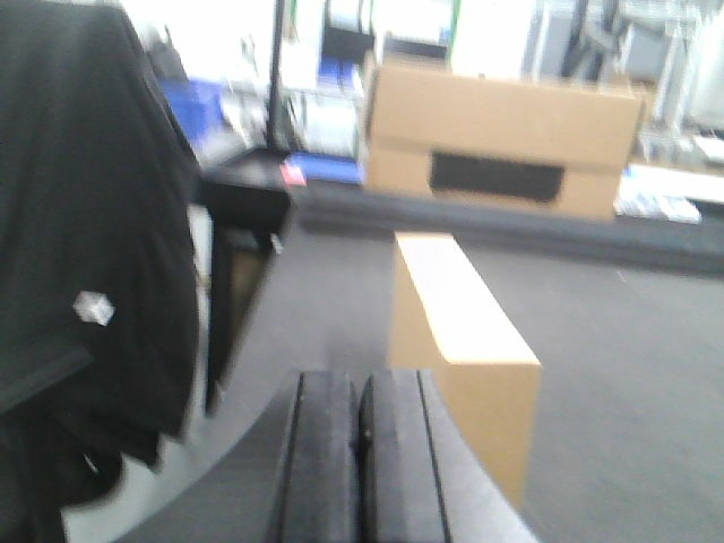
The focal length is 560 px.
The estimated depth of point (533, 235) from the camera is 1045 millimetres.
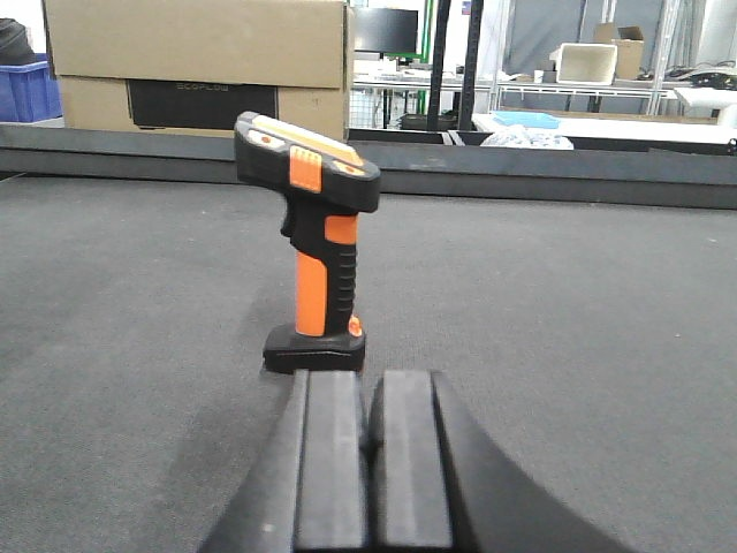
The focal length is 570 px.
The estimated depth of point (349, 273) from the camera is 421 millimetres.
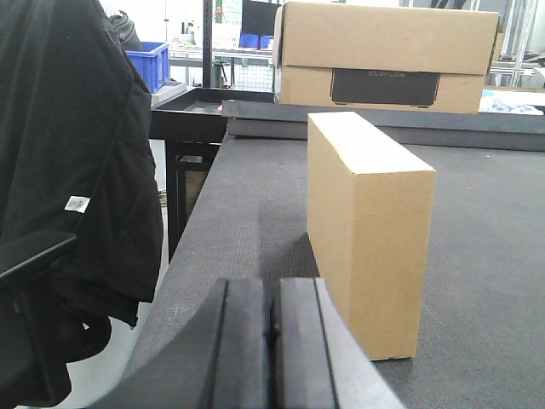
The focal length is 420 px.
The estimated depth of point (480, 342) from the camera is 344 millimetres.
